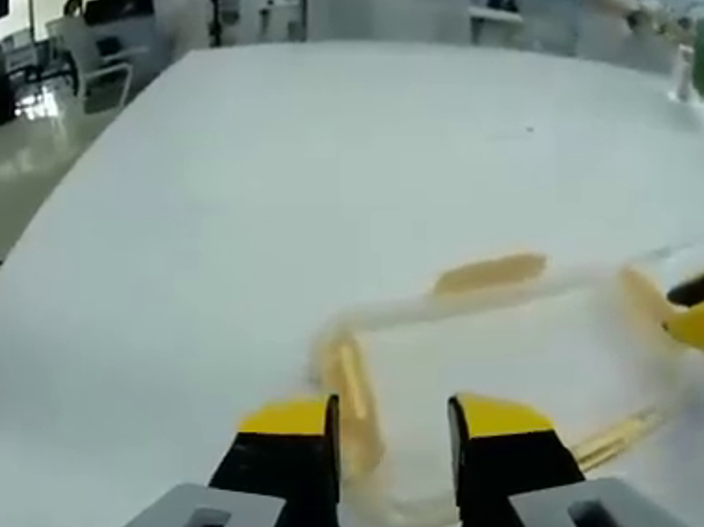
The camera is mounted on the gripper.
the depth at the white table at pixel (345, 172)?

~32.4 centimetres

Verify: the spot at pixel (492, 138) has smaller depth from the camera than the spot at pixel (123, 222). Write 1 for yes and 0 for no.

0

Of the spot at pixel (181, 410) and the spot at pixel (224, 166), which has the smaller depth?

The spot at pixel (181, 410)

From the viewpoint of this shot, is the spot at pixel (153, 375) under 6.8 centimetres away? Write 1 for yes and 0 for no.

0

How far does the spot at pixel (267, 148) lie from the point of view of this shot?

~36.1 centimetres

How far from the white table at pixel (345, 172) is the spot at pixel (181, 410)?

~23.1 centimetres

